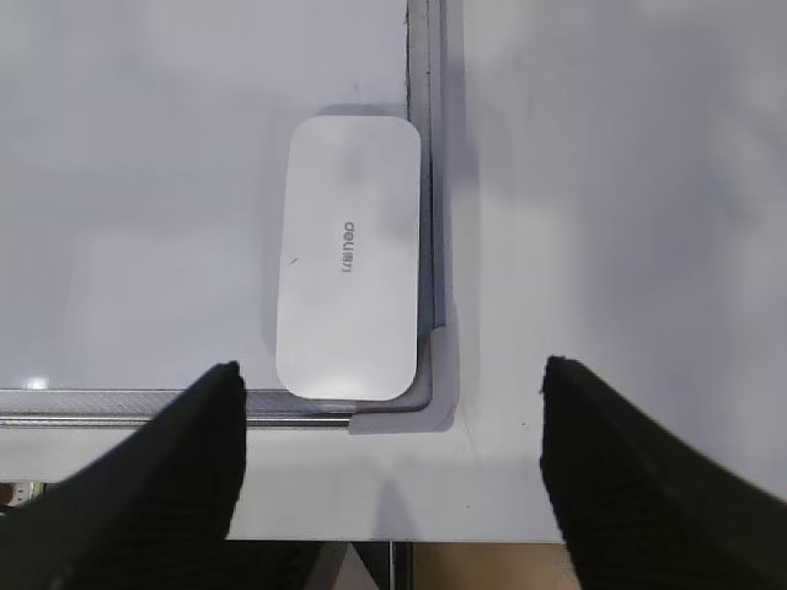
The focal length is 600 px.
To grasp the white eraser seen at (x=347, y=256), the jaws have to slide left.
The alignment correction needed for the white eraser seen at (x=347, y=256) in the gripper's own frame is 1.6 cm left and 2.8 cm down.
